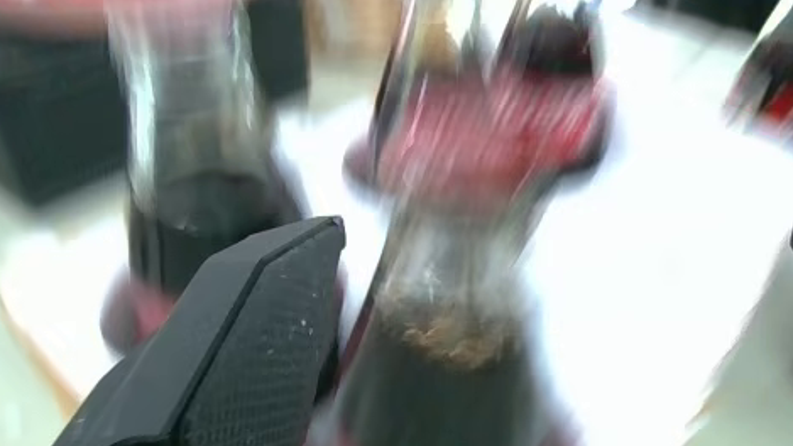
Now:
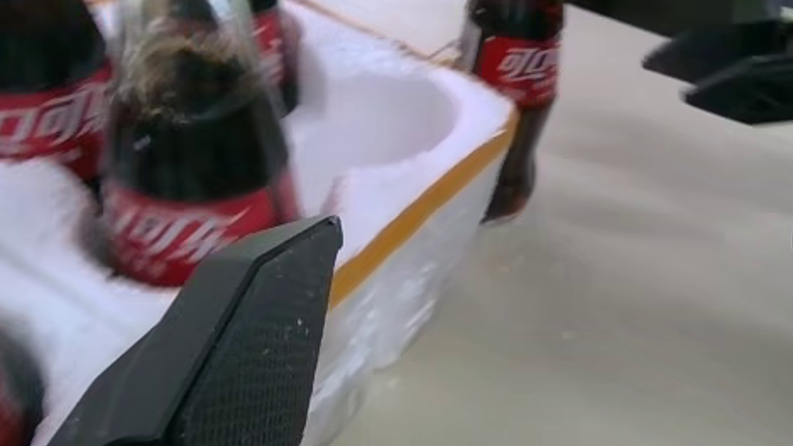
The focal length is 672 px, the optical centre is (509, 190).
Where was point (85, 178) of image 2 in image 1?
hidden
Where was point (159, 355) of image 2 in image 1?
on the gripper
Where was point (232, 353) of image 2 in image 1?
on the gripper
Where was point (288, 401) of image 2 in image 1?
on the gripper
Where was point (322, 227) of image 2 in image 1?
on the gripper
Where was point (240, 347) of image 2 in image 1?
on the gripper
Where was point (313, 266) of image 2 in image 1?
on the gripper
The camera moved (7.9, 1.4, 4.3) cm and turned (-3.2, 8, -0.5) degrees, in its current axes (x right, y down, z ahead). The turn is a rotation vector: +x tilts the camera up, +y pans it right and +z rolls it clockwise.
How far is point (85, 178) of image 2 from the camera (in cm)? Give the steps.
Match in image 1: hidden, so can't triangulate
Depth ~ 20.6 cm
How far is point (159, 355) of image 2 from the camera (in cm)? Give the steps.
Match in image 1: it moves with the camera, so can't triangulate
Depth ~ 6.2 cm
